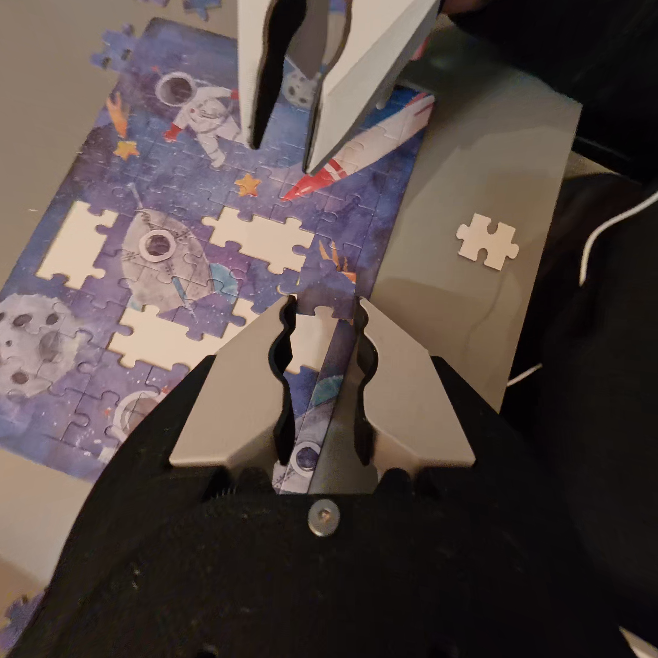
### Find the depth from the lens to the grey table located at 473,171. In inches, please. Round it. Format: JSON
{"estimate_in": 7}

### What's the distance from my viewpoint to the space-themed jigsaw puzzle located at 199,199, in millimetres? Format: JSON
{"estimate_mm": 180}

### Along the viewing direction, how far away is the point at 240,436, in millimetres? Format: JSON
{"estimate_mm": 68}

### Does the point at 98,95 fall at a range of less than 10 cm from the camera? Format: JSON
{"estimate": false}

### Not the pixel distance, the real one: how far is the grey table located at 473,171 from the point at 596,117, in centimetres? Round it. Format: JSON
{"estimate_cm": 10}

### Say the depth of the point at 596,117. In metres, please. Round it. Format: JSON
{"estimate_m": 0.19}

